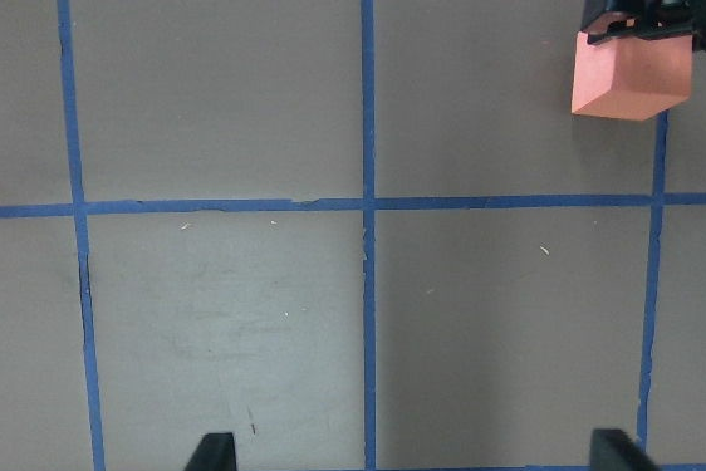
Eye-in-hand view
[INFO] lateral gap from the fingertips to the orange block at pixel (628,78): right: 0.16 m
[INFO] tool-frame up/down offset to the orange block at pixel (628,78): up: 0.14 m
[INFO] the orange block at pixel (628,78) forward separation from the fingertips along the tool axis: 0.28 m
